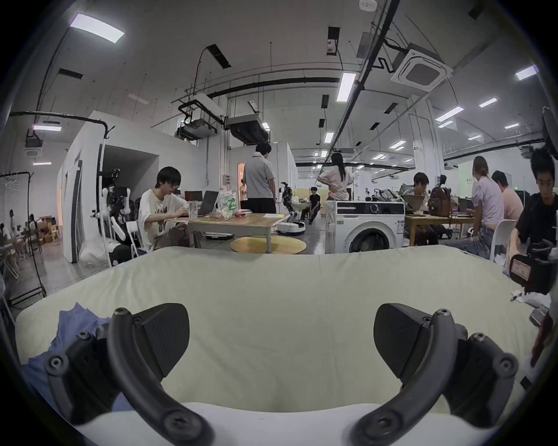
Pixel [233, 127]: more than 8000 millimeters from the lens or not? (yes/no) No
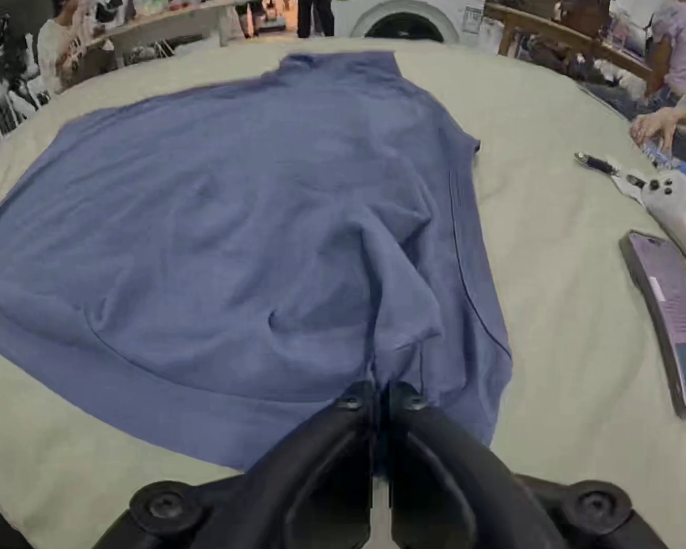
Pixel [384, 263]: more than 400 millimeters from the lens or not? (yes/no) No
